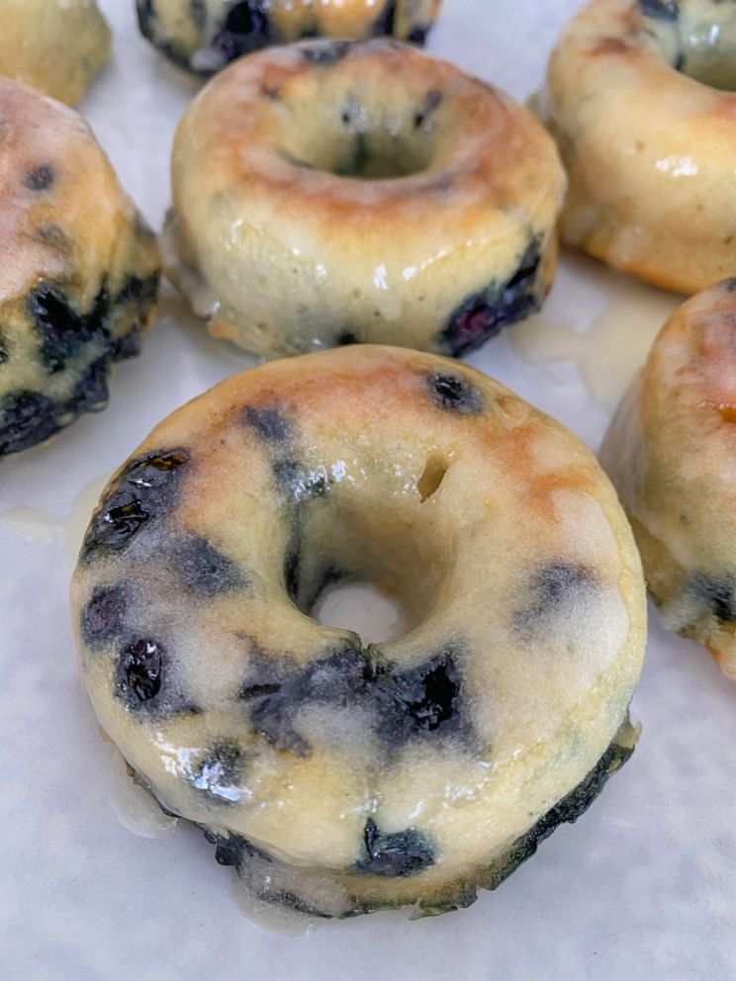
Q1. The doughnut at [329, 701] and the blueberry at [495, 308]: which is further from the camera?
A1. blueberry

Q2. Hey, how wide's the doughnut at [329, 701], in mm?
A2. 73

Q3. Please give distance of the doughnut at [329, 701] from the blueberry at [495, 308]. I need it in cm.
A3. 8.7

